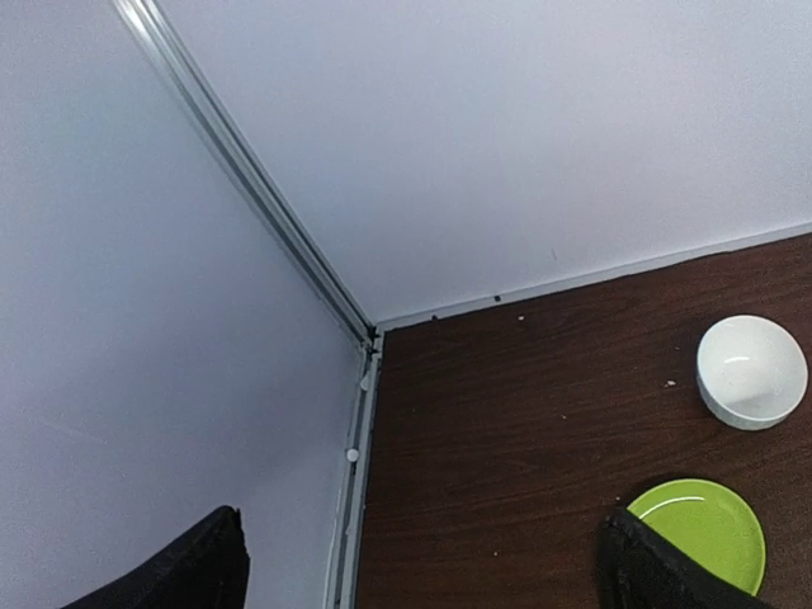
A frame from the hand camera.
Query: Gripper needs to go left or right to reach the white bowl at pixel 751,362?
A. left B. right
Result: B.
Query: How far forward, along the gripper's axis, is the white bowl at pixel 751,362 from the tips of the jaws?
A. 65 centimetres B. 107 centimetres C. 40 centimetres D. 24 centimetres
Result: D.
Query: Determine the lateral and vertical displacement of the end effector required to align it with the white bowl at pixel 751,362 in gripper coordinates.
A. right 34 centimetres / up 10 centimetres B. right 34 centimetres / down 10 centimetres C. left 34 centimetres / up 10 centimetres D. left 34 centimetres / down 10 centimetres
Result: B.
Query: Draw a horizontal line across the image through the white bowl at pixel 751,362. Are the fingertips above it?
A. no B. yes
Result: A.
